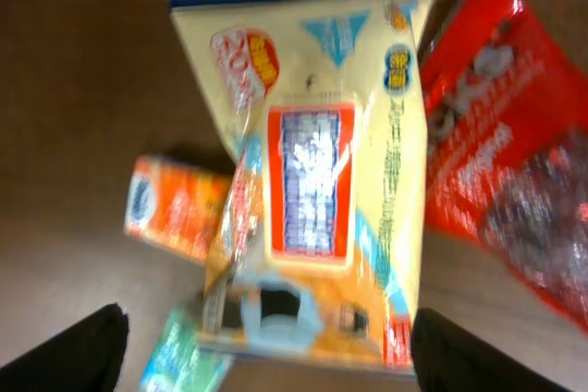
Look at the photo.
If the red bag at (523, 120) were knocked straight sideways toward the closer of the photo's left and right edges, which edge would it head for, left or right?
right
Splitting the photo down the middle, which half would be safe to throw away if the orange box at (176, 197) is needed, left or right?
right
